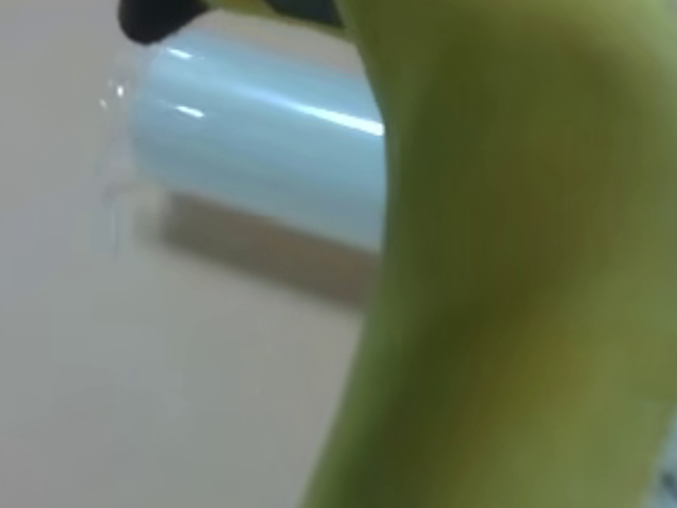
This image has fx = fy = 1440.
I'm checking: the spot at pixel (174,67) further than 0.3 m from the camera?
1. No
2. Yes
2.
